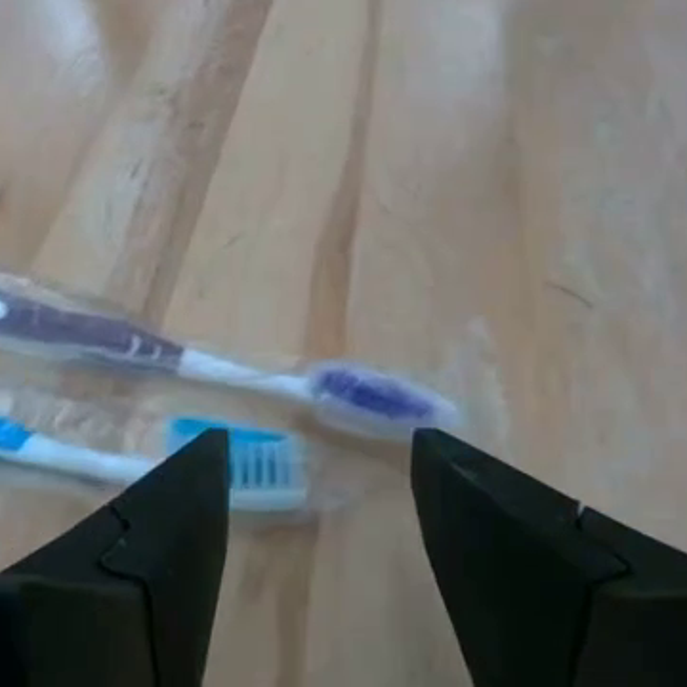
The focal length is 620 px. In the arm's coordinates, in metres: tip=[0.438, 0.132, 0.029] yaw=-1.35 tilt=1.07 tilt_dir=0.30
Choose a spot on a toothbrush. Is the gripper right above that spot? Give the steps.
Toothbrush: at (365, 401)
Going straight down, the gripper lands at: (327, 516)
Offset right in the image: about 0.010 m
Offset up in the image: about 0.015 m
Image right, in the arm's axes = (cos(yaw), sin(yaw)) = (cos(-1.35), sin(-1.35)) = (0.219, -0.976)
Image up, in the arm's axes = (-sin(yaw), cos(yaw)) = (0.976, 0.219)
Move = offset right * image right + offset up * image up = 0.010 * (0.219, -0.976) + 0.015 * (0.976, 0.219) = (0.017, -0.006) m
Goal = tip + move = (0.438, 0.132) + (0.017, -0.006) = (0.455, 0.126) m
Length of the move = sqrt(0.017^2 + (-0.006)^2) = 0.018 m
Lined up (within 0.02 m)? 0.018 < 0.02, so yes
